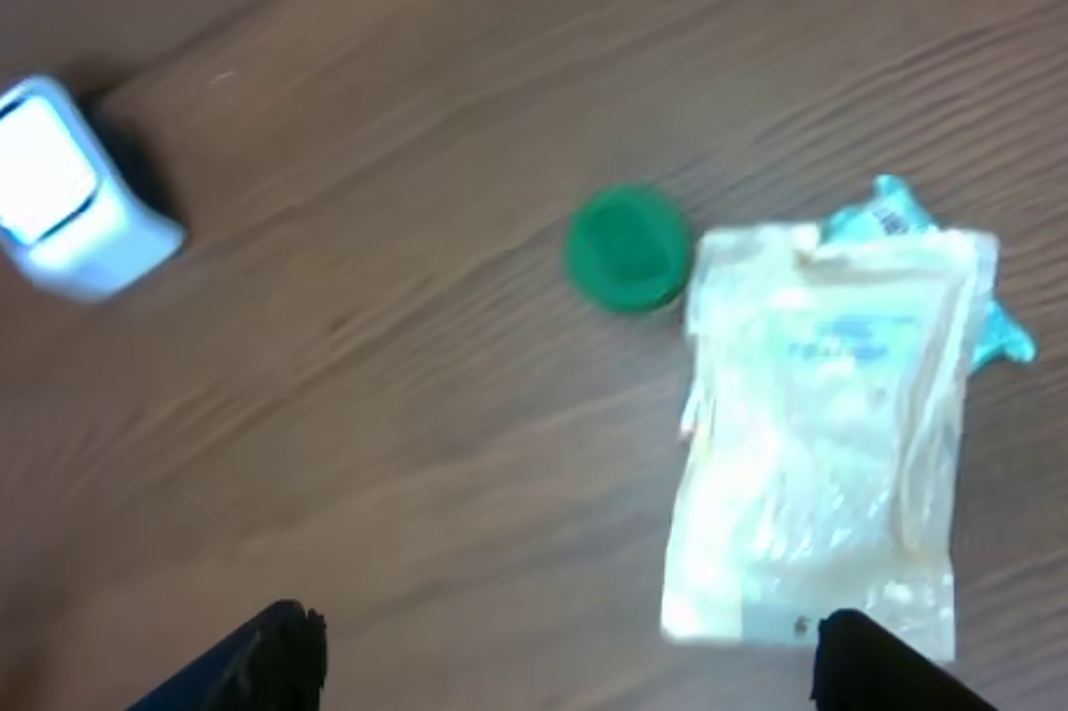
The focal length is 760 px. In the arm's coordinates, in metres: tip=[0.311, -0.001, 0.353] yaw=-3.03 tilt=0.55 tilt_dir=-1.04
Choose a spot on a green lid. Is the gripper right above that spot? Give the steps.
Green lid: pixel (630, 241)
Spot straight below the gripper: (735, 474)
Offset right in the image ≈ -0.051 m
Offset up in the image ≈ 0.120 m
Image right, in the arm's axes = (cos(yaw), sin(yaw)) = (cos(-3.03), sin(-3.03)) = (-0.994, -0.111)
Image up, in the arm's axes = (-sin(yaw), cos(yaw)) = (0.111, -0.994)
Move = offset right * image right + offset up * image up = -0.051 * (-0.994, -0.111) + 0.120 * (0.111, -0.994) = (0.064, -0.114) m
Target = tip + move = (0.311, -0.001) + (0.064, -0.114) = (0.375, -0.115) m
Distance to move = sqrt(0.064^2 + (-0.114)^2) = 0.131 m
Lined up (within 0.02 m)? 0.131 >= 0.02, so no
